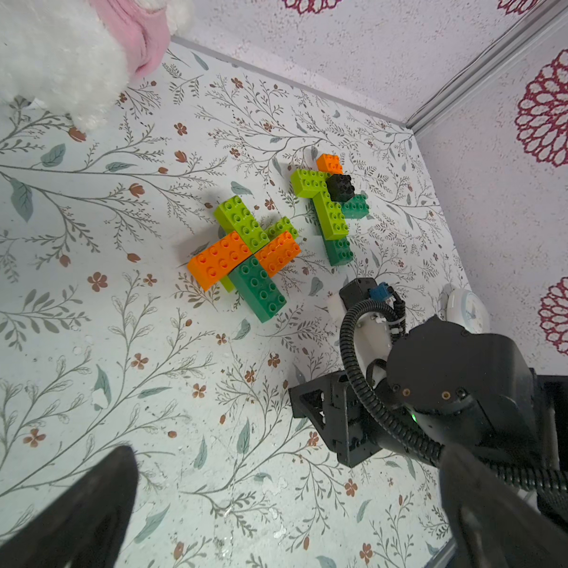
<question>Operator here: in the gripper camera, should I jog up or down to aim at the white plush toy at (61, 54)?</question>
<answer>Up</answer>
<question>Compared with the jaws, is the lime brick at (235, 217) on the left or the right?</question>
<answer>Left</answer>
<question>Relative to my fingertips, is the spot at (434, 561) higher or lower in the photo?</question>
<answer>Lower</answer>
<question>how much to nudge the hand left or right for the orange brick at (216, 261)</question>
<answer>3.2 inches to the left</answer>
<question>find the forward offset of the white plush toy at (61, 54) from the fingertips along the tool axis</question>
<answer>~9.3 inches</answer>
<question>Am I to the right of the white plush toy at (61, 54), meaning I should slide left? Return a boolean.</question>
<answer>True</answer>
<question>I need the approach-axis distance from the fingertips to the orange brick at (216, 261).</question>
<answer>~9.7 inches</answer>
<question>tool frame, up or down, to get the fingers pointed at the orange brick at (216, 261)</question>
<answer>Down</answer>
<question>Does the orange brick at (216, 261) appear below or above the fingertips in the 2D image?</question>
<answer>Above</answer>
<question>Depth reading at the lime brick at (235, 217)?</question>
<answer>~14.1 inches</answer>
